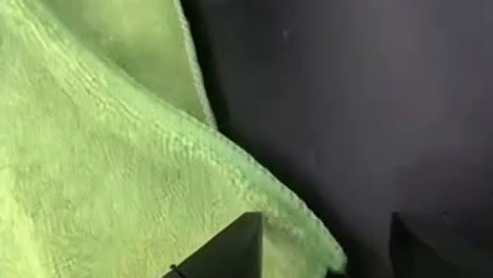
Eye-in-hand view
Query: What depth would a depth sensor at the camera report for the green cloth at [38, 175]? Reply in plain English.
Result: 148 millimeters or so.
Query: Is the green cloth on the gripper's right or left side? Reply in plain English.
Result: Hmm, left.
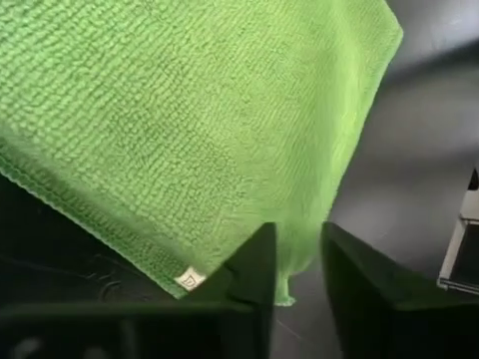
Query: What depth would a depth sensor at the camera report for the small white tag at [192, 275]? Reply in plain English.
Result: 131 millimeters or so.
Query: Is the green cloth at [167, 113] on the gripper's right or left side? Reply in plain English.
Result: Hmm, left.
